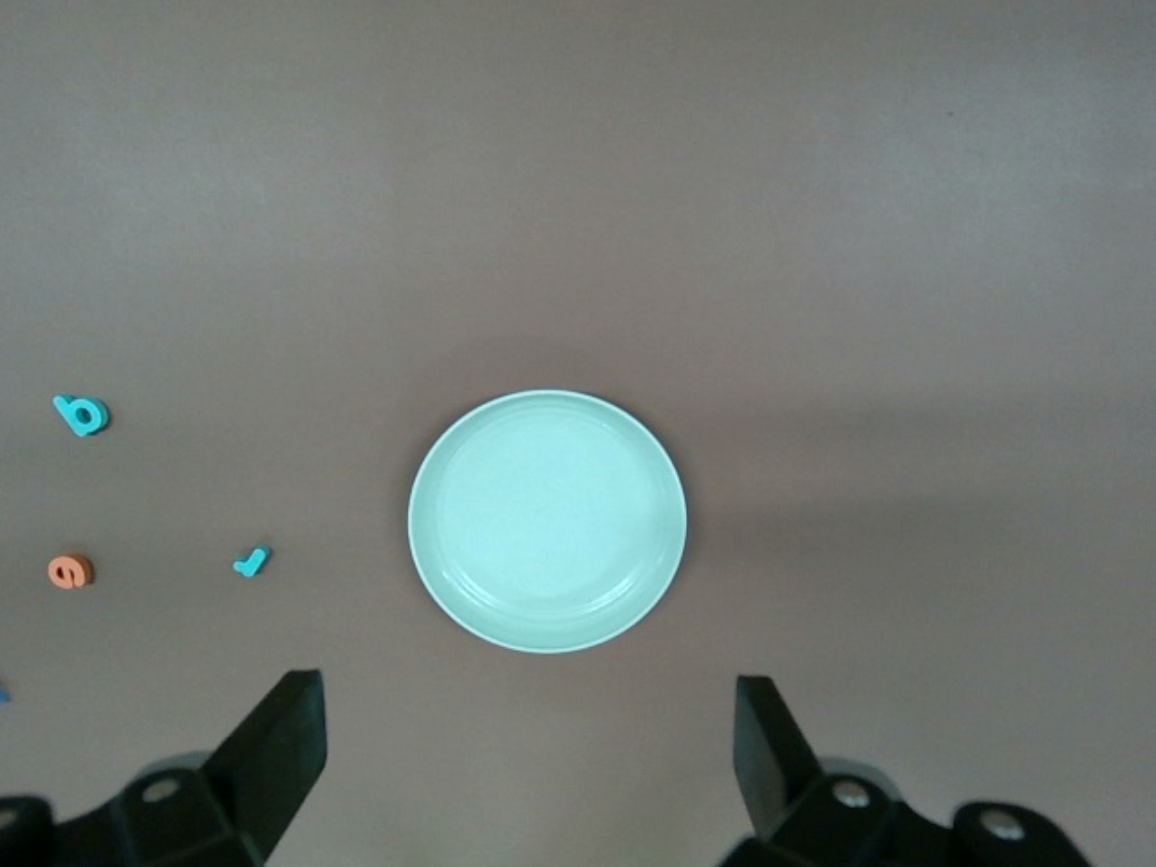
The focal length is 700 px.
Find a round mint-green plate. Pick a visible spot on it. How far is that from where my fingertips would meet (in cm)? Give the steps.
Where the fingertips would meet: at (536, 690), depth ≈ 16.4 cm
Round mint-green plate: at (548, 504), depth ≈ 51.5 cm
Ahead = object depth − fingertip depth = 51.5 − 16.4 = 35.1 cm
Right of the fingertips ≈ -1.4 cm
Down from the fingertips ≈ -0.9 cm
Distance = √(ahead² + right² + down²) = √(35.1² + (-1.4)² + (-0.9)²) = 35.1 cm
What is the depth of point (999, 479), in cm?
52.3
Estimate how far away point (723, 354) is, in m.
0.497
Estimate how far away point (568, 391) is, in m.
0.499
